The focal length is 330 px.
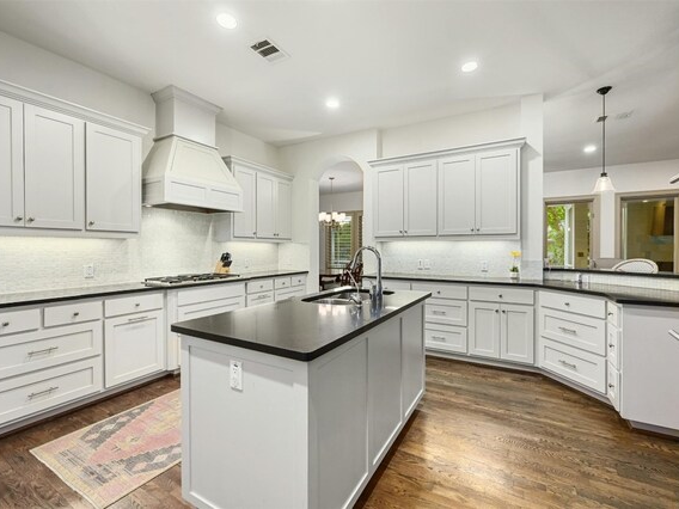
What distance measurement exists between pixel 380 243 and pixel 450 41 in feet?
8.61

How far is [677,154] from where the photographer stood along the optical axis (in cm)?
577

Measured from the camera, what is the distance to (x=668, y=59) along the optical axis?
2915 millimetres

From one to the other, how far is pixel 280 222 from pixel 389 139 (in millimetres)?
2092

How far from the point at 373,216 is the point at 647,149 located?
514 centimetres

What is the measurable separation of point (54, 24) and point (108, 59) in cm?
47

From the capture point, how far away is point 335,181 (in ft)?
28.0

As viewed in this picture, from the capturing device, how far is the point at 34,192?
8.75ft

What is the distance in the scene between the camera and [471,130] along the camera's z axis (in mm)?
4158

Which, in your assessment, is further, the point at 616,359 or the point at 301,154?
the point at 301,154

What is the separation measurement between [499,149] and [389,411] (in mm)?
3138

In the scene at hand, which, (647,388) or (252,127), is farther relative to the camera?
(252,127)

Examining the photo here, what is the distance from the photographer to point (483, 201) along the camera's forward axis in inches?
151

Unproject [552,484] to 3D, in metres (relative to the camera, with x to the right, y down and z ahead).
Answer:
(1.20, 1.29, 1.80)

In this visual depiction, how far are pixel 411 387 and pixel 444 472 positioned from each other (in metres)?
0.62

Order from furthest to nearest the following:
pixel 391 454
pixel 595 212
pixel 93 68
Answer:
1. pixel 595 212
2. pixel 93 68
3. pixel 391 454

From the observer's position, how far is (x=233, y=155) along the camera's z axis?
186 inches

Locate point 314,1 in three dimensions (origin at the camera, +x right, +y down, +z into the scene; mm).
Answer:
(-169, -1807, 2363)

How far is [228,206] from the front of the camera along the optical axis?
4.11 metres

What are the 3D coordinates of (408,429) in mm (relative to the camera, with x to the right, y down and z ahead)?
(506, 1274, 2380)

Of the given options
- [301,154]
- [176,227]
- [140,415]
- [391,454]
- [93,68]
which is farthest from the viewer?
[301,154]

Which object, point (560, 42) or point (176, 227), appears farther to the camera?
point (176, 227)

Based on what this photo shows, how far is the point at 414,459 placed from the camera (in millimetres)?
2035
